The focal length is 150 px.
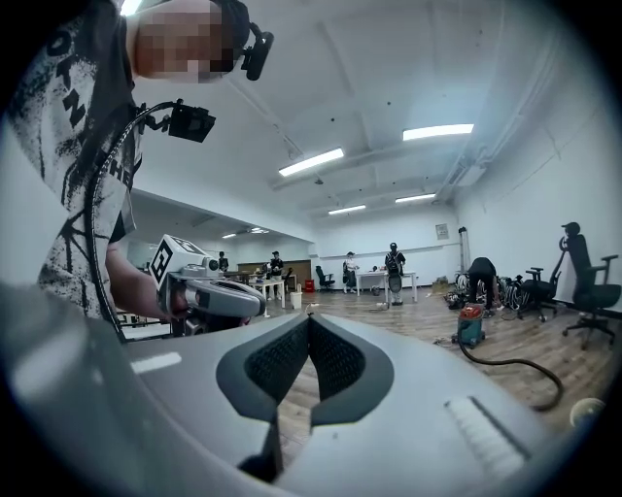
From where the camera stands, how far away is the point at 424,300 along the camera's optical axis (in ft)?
9.913

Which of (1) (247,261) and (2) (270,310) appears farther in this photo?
(1) (247,261)

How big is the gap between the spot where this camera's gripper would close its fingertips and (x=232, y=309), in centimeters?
10.0

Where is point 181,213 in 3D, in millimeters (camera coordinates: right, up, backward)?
(-5330, 1272, -4744)

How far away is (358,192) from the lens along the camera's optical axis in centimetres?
445.9

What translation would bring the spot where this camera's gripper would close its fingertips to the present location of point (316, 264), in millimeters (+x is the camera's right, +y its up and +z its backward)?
(132, -742, -5710)

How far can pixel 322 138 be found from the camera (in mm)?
2565

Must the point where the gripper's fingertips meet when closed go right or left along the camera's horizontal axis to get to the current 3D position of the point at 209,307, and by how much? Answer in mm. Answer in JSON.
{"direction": "left", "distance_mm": 114}

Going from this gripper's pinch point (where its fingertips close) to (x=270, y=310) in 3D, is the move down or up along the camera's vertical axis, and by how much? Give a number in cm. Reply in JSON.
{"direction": "down", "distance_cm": 154.0}

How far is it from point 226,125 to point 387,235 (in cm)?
524.6

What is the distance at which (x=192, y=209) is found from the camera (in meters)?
2.288

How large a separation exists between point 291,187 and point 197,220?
4.791m

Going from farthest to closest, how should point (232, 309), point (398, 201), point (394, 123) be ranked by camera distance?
point (398, 201), point (394, 123), point (232, 309)

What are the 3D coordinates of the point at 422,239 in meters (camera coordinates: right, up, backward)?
(3.583, 0.171, -4.226)

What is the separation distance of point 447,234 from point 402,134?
4.026m

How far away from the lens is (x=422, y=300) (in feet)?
10.062

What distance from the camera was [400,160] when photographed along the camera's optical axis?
9.691ft

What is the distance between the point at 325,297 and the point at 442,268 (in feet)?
13.102

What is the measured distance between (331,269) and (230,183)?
433.0 centimetres

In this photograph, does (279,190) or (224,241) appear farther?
(224,241)

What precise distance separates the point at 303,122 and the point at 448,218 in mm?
5099

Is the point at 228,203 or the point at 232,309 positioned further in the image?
the point at 228,203

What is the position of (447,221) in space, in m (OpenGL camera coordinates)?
(4.428, 0.749, -3.861)

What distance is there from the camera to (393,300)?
3.327m

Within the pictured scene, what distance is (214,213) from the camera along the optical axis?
257.3 cm

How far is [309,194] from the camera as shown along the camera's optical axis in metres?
4.527

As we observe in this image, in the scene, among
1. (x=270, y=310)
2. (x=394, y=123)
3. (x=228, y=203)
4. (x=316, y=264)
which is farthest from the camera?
(x=316, y=264)
